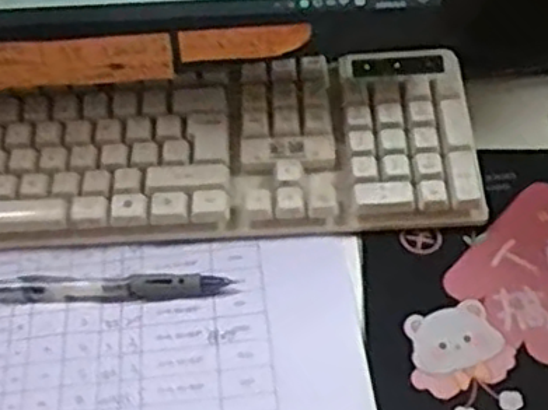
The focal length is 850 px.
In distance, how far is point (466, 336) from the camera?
447 millimetres

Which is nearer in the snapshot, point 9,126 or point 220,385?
point 220,385

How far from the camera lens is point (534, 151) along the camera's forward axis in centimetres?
54.4

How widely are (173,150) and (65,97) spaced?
0.257 feet

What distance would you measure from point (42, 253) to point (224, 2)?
0.181m

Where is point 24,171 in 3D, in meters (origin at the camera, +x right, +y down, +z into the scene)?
(-0.150, -0.020, 0.502)

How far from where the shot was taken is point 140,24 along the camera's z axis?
480 mm

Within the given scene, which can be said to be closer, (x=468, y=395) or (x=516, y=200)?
(x=468, y=395)

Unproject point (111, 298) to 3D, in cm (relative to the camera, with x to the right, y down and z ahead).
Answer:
(-9.1, 5.2, 46.8)

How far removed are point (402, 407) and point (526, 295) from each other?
98mm

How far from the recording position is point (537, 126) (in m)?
0.564

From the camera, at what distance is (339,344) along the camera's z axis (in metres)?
0.444

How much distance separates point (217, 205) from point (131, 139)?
0.243 ft

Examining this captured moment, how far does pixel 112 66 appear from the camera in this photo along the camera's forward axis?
49.3 centimetres

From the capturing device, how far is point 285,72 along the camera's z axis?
1.743ft

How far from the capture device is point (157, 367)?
441 millimetres

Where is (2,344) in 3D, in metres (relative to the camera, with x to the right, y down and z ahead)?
(-0.147, 0.076, 0.452)

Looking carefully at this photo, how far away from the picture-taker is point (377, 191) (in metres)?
0.489

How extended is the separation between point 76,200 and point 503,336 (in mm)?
249

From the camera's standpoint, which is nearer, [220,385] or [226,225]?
[220,385]

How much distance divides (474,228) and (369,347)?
102 millimetres
